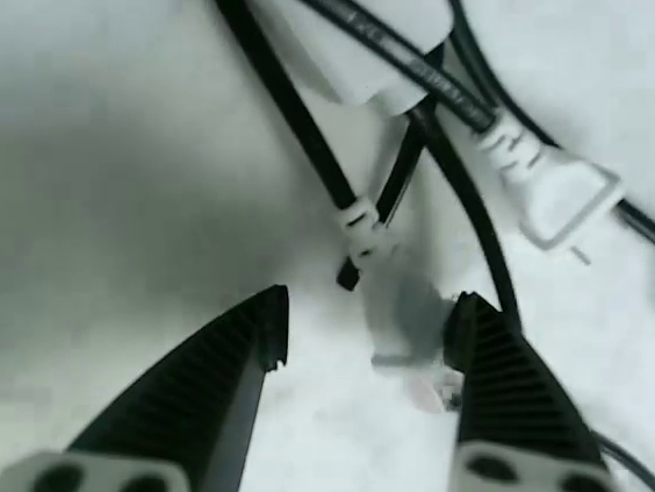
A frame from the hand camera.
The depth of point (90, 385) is 0.119 metres.
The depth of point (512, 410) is 0.091 metres.
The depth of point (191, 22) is 0.112 metres.
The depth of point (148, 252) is 0.117 metres.
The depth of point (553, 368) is 0.158 metres.
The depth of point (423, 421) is 0.148 metres.
